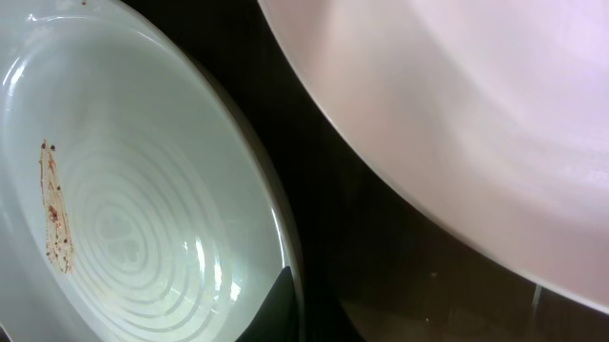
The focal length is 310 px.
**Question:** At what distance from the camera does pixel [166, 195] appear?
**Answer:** Depth: 11.6 cm.

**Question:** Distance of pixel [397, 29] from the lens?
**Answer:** It's roughly 6.4 cm from the lens.

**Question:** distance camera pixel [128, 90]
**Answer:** Approximately 11.1 cm.

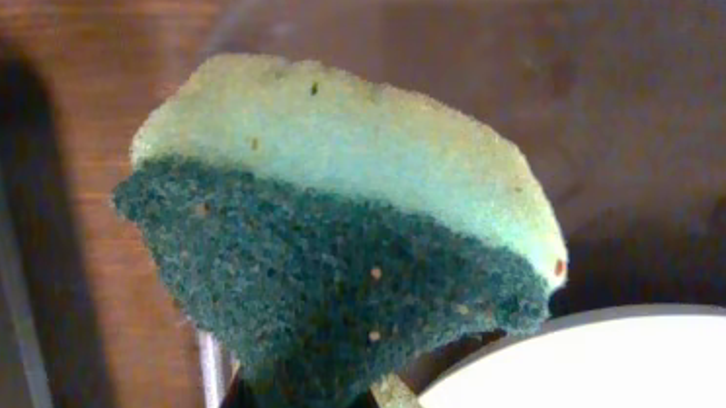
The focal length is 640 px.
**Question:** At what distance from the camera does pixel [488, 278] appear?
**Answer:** Depth: 7.3 cm.

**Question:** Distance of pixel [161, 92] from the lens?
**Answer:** It's roughly 19.0 cm from the lens.

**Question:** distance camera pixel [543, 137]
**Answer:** Approximately 17.6 cm.

